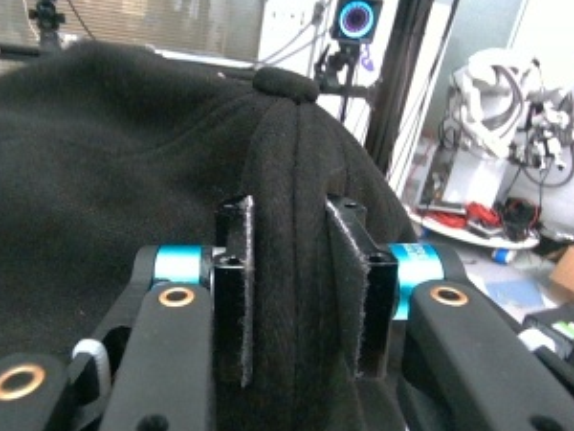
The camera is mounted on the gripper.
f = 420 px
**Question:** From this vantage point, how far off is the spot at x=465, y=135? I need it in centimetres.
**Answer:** 279.8

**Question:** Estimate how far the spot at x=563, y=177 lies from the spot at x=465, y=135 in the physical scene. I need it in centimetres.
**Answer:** 86.9

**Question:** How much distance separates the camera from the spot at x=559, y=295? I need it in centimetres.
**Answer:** 256.5

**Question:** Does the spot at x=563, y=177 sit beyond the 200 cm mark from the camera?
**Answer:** yes

